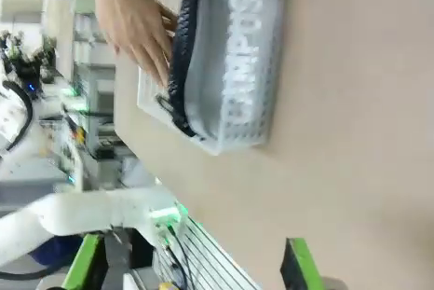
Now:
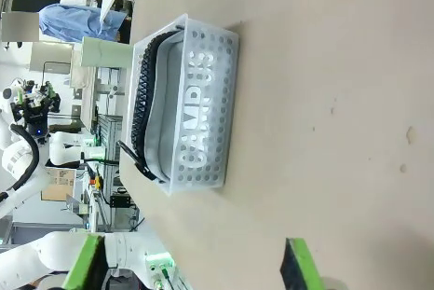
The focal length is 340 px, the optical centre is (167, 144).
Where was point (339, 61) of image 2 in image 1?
[425, 21]
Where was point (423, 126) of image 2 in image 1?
out of view
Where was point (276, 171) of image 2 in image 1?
[336, 129]
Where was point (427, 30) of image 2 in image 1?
out of view
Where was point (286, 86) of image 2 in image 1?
[353, 39]
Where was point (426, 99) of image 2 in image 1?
out of view
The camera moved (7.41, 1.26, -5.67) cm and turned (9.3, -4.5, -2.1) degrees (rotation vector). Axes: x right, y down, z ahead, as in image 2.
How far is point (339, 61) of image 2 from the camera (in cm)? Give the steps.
Same point in image 1: (425, 21)
Lens distortion: too large to triangulate
Estimated depth ≈ 24.4 cm
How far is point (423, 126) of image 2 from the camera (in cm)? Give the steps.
Same point in image 1: out of view, so can't triangulate
Estimated depth ≈ 16.8 cm
